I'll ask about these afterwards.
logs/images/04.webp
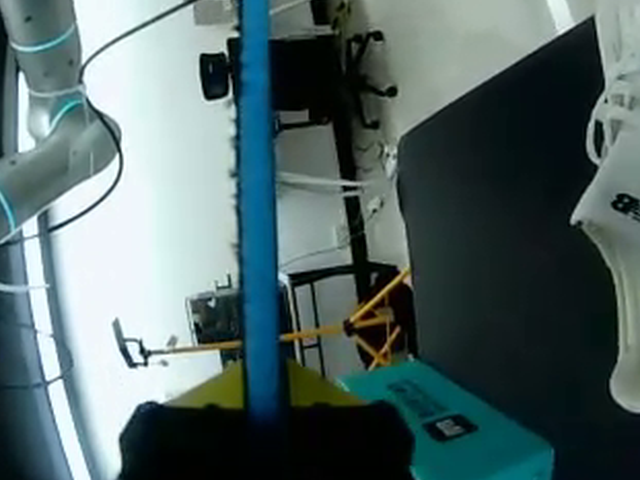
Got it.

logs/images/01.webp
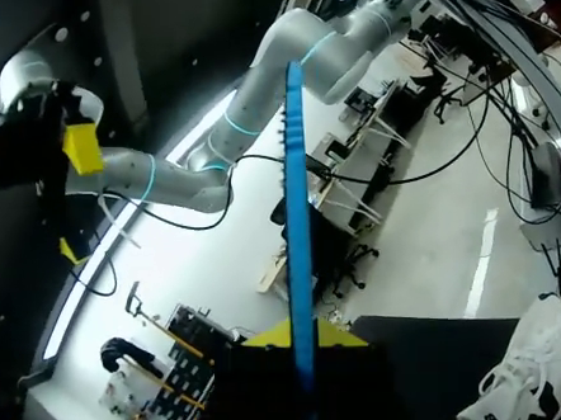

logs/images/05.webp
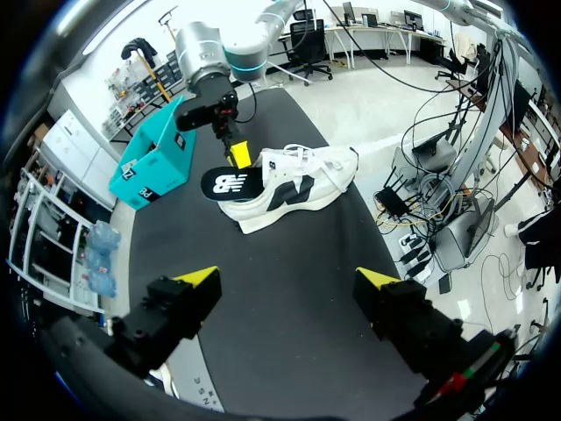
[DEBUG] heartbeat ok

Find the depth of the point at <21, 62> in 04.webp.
roughly 1.4 ft
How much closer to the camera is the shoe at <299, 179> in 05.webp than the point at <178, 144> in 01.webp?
9.0 ft
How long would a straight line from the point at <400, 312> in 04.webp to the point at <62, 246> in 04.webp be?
roughly 8.2 ft
